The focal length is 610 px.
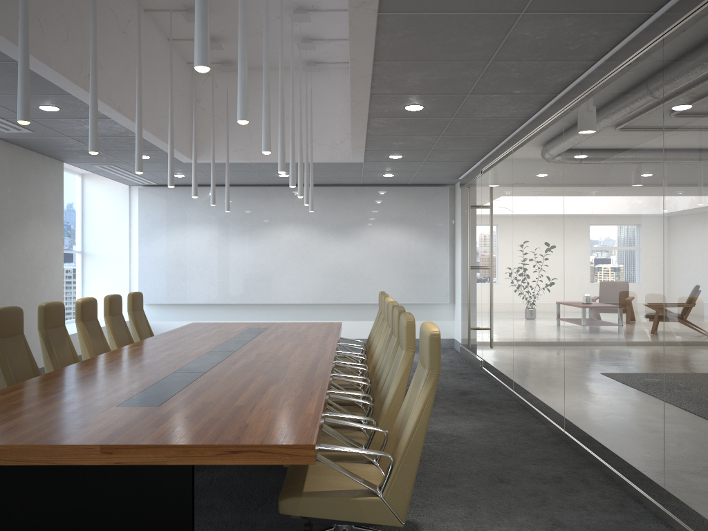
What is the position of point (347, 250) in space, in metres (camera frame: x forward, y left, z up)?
(13.01, 0.14, 0.32)

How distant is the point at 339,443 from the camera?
456 centimetres

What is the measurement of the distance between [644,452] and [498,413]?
114 inches

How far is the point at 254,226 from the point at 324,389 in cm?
909

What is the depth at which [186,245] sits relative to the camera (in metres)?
13.0

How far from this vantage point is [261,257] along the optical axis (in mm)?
13016

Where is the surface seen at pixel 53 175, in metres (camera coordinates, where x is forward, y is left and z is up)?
(9.88, 4.84, 1.44)

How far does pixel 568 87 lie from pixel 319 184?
7693mm

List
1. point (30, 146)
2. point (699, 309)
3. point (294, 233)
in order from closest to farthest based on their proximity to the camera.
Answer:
point (699, 309) → point (30, 146) → point (294, 233)

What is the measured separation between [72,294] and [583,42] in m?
11.3

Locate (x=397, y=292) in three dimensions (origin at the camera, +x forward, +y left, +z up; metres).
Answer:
(13.01, -0.93, -0.56)

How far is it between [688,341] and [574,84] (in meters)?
2.94

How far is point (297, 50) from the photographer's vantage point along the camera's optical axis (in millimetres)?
9189

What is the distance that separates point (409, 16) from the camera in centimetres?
428

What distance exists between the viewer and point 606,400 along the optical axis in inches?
204

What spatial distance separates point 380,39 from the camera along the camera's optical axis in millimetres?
4708

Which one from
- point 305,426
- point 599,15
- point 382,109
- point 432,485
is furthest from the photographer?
point 382,109

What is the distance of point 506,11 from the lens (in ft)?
13.8

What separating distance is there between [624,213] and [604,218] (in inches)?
15.3

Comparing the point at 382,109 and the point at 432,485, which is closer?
the point at 432,485

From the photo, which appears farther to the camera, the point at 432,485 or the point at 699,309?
the point at 432,485

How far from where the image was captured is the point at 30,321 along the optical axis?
918 cm
